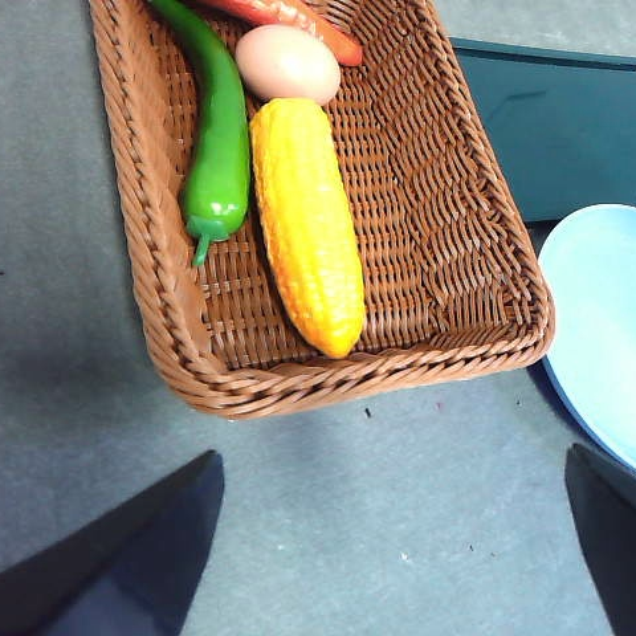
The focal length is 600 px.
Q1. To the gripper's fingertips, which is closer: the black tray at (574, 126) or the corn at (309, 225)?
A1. the corn

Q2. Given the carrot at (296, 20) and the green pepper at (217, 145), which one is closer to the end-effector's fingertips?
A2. the green pepper

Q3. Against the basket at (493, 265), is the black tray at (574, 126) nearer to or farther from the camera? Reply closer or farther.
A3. farther

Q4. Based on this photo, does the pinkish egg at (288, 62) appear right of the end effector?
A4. nope

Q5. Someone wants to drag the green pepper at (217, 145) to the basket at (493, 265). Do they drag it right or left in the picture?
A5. right

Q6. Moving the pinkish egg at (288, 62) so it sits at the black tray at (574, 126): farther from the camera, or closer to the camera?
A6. farther

